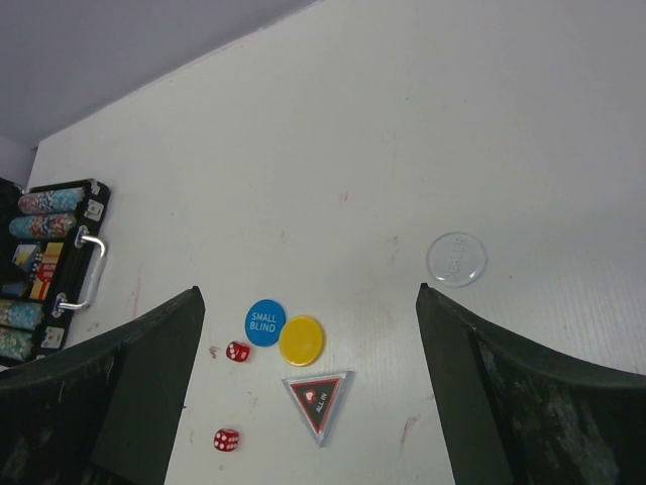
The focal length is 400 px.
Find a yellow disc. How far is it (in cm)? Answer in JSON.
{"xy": [301, 341], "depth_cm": 39.6}
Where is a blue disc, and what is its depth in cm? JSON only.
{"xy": [265, 317], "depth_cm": 42.4}
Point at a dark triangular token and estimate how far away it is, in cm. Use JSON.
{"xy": [317, 394], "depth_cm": 36.5}
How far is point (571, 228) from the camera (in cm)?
31.8
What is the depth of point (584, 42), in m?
0.362
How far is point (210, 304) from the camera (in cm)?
47.2
